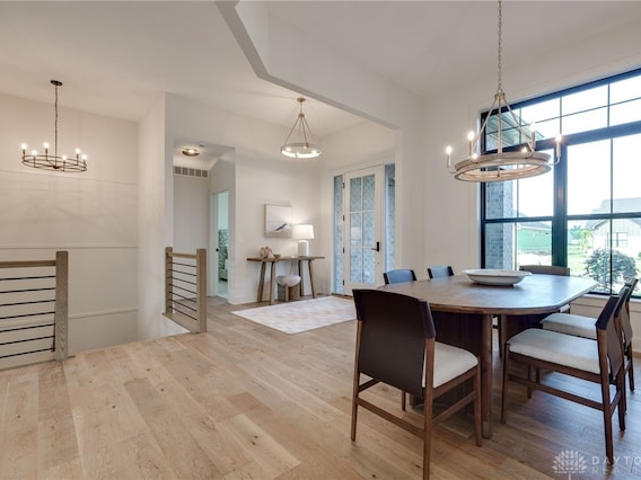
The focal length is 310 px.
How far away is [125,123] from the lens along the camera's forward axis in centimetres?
560

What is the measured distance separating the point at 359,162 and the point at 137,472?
17.4ft

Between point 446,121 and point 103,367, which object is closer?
point 103,367

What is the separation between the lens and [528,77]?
3.83 metres

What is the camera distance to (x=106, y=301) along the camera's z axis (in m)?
5.40

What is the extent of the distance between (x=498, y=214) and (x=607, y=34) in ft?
6.90

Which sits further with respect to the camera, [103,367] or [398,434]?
[103,367]

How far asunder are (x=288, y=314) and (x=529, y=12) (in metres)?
4.43

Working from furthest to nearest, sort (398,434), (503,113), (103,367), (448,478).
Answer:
(503,113) → (103,367) → (398,434) → (448,478)

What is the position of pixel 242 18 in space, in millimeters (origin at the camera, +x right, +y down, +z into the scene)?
(-546, -1540, 2175)

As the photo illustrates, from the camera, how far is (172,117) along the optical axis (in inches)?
181

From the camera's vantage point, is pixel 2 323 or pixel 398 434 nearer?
pixel 398 434

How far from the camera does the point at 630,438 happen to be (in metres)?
1.78

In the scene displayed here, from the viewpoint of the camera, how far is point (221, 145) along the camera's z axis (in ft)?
17.1

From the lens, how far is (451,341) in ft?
6.64

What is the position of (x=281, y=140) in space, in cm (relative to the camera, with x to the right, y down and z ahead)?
(-75, -191, 601)

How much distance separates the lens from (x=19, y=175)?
4.67 m

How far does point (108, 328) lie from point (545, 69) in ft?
24.4

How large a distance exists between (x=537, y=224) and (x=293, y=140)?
441 cm

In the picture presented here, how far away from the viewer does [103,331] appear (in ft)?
17.6

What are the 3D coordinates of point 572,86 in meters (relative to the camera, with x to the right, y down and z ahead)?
(2.83, -1.73, 3.56)

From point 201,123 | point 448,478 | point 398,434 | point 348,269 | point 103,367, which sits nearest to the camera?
point 448,478

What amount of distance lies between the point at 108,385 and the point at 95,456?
2.94 feet
